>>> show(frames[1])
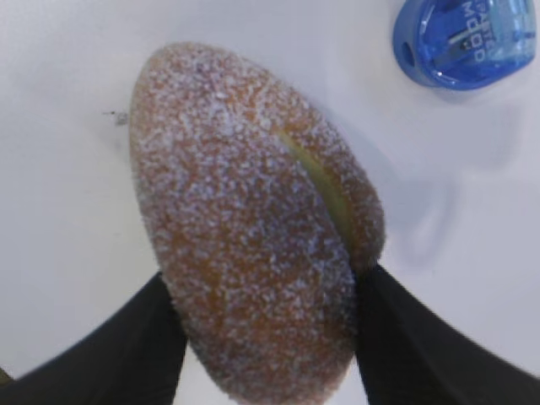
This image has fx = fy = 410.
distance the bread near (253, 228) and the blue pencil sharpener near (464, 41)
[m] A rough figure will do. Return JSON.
{"result_m": 0.09}
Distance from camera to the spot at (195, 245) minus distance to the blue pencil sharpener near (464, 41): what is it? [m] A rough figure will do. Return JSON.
{"result_m": -0.04}
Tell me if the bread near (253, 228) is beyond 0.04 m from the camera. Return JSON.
{"result": true}
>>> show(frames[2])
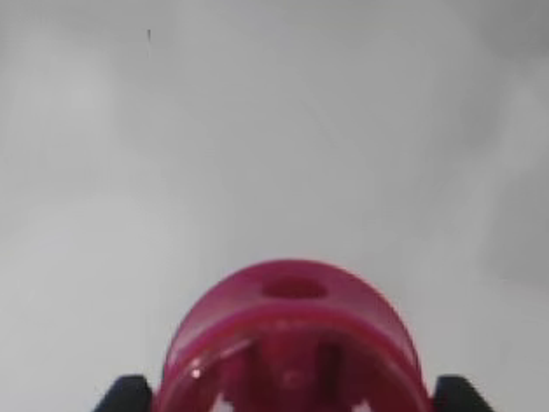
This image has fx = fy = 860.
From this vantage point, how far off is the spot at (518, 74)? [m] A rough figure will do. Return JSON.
{"result_m": 0.19}
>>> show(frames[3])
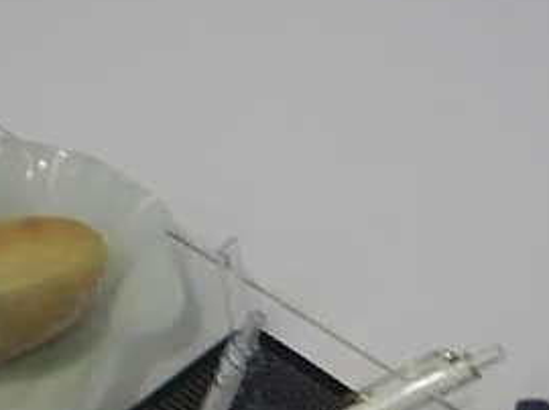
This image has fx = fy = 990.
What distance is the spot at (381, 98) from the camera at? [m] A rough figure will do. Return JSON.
{"result_m": 0.72}
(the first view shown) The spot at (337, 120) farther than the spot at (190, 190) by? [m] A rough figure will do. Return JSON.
{"result_m": 0.06}
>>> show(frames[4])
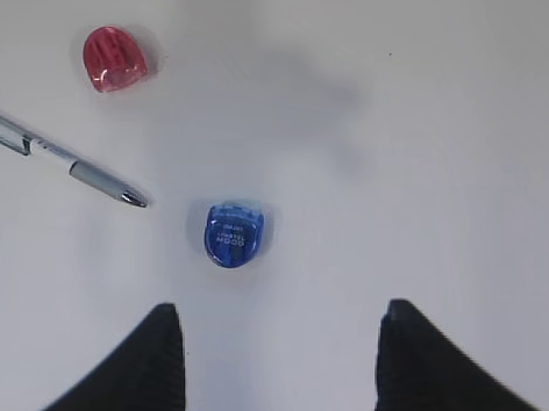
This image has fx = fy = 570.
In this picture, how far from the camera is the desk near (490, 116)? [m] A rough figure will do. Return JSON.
{"result_m": 0.38}
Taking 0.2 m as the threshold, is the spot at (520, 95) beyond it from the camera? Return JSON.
{"result": true}
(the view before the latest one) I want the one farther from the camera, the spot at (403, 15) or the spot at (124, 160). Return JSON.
{"result": "spot at (403, 15)"}
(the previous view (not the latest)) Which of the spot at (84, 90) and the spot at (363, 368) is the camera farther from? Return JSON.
{"result": "spot at (84, 90)"}
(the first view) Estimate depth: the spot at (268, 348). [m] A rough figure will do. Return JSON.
{"result_m": 0.09}
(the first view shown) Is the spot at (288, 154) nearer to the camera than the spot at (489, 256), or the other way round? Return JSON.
{"result": "spot at (288, 154)"}
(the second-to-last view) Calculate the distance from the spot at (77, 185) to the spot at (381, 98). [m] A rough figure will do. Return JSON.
{"result_m": 0.25}
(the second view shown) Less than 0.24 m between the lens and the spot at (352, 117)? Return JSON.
{"result": true}
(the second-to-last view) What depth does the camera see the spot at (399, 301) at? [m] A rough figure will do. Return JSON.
{"result_m": 0.56}
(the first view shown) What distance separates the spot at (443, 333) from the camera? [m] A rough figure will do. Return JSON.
{"result_m": 0.08}
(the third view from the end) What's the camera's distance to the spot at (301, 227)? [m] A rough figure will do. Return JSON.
{"result_m": 0.20}
